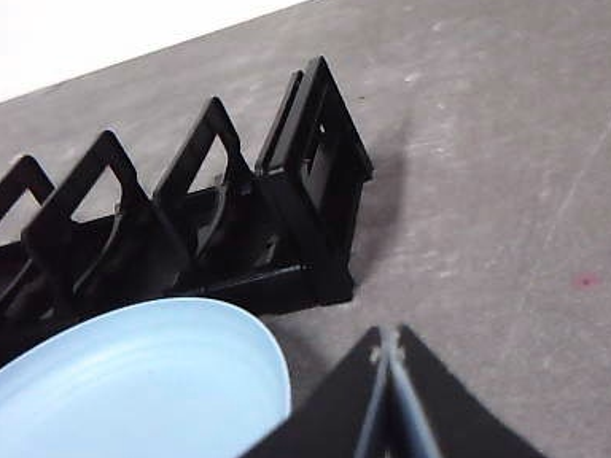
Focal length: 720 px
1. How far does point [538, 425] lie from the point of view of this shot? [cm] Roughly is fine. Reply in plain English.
The camera is separated from point [538, 425] by 25 centimeters.
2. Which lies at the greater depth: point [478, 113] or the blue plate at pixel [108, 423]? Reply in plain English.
Of point [478, 113] and the blue plate at pixel [108, 423], the one farther from the camera is point [478, 113].
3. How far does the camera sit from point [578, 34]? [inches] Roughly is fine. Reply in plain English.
The distance from the camera to point [578, 34] is 18 inches.
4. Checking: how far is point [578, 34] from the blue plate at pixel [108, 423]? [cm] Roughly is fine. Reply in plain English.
Between point [578, 34] and the blue plate at pixel [108, 423], the distance is 37 centimeters.
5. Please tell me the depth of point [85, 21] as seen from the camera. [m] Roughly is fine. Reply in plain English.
Along the camera's viewing axis, point [85, 21] is 0.85 meters out.
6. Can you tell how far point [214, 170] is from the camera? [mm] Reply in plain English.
The camera is separated from point [214, 170] by 526 millimeters.
